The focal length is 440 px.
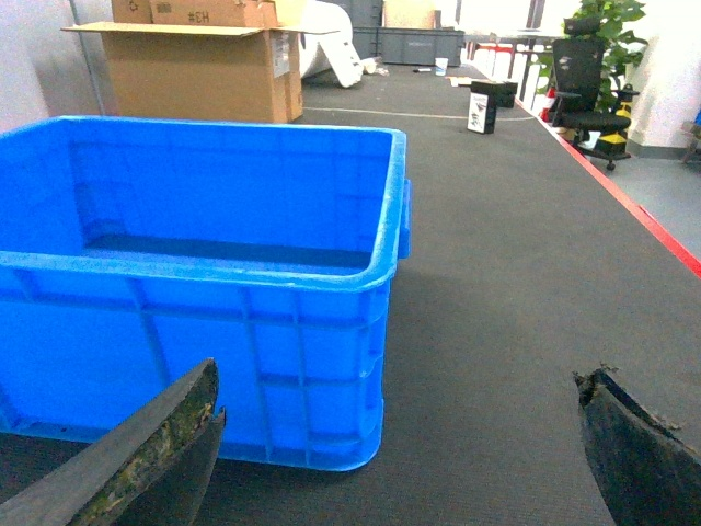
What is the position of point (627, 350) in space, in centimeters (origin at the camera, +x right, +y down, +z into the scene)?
(27.4, 8.0, 44.5)

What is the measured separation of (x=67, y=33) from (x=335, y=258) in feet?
3.498

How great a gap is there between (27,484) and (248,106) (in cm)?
98.0

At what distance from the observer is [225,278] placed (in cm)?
22.7

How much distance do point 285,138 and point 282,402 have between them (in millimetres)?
324

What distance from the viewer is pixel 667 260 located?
0.619 m

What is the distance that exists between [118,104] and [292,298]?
3.935 ft

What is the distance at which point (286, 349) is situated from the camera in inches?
10.17

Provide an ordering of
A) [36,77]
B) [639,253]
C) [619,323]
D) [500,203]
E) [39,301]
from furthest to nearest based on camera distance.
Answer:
[36,77] > [500,203] > [639,253] > [619,323] > [39,301]

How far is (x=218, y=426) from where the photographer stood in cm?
9.8

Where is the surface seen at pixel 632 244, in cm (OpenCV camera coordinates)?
(41.5, -4.1, 66.1)

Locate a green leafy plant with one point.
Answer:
[610, 26]

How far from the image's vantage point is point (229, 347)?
261 millimetres

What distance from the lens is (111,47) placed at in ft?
3.549

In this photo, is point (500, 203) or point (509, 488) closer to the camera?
point (509, 488)

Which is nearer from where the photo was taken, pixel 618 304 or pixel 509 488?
pixel 509 488

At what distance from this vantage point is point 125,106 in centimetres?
116.2

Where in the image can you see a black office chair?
(579,83)

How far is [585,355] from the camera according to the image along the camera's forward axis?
1.434 feet
